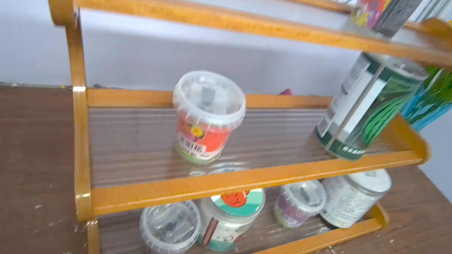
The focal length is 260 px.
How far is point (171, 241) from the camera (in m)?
0.288
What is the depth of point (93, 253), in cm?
28.8
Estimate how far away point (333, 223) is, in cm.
44.1
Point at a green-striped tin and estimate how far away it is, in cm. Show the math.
Pixel: (382, 82)
Edges: (342, 84), (390, 121)
Size in pixels = √((390 - 342)² + (121 - 84)²) = 61 px
Real size ≈ 6.8 cm
Distance = focal length · real size / size in pixels = 260 · 6.8 / 61 = 29.0 cm
